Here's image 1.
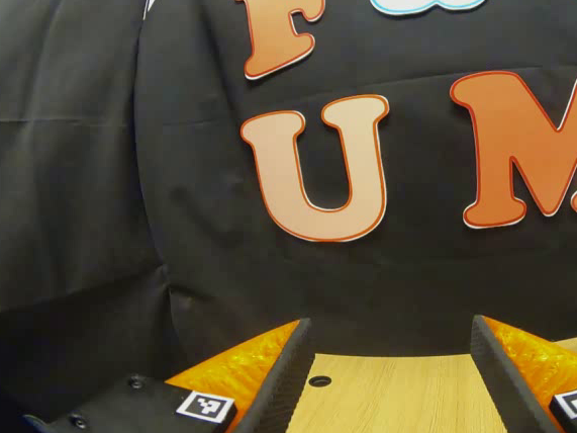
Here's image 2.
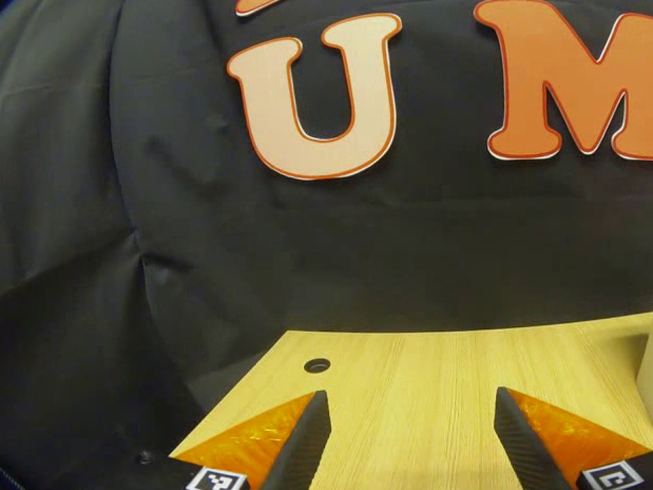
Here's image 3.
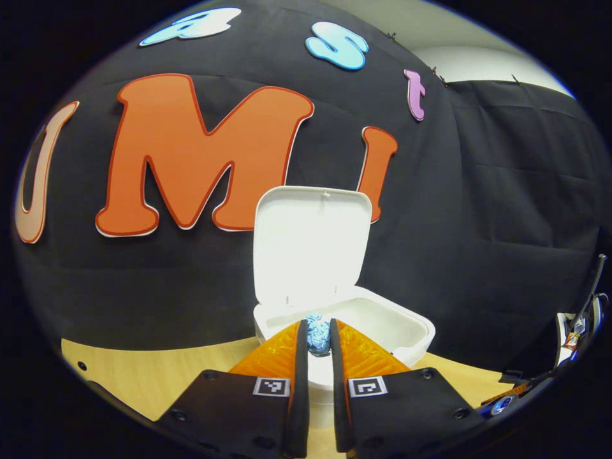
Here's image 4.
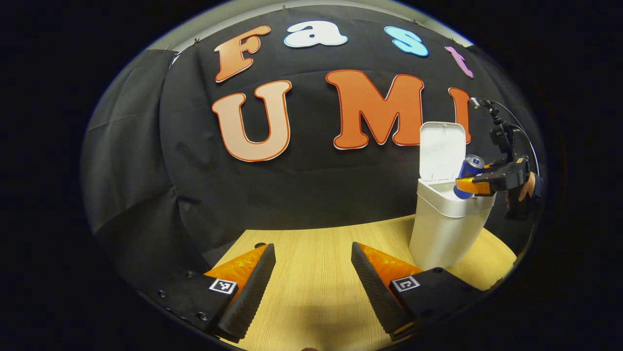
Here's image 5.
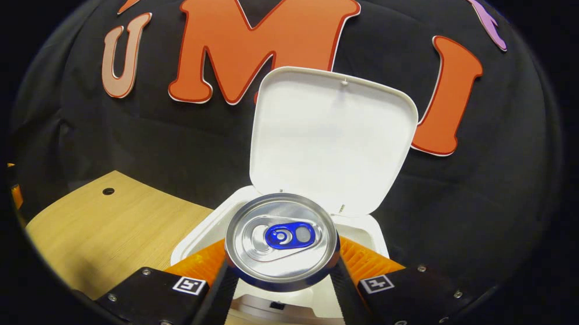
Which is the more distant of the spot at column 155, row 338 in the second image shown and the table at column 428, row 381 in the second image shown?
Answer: The spot at column 155, row 338 in the second image shown
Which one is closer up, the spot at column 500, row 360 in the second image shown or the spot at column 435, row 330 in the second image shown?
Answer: The spot at column 500, row 360 in the second image shown
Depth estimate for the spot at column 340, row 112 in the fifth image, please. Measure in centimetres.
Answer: 19.2 centimetres
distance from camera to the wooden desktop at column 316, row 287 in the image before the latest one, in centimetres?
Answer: 35.3 centimetres
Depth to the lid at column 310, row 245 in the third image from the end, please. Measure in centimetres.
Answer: 30.1 centimetres
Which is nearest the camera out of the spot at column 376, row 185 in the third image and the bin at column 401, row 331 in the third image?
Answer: The bin at column 401, row 331 in the third image
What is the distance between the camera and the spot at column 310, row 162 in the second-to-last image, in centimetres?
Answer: 52.4 centimetres
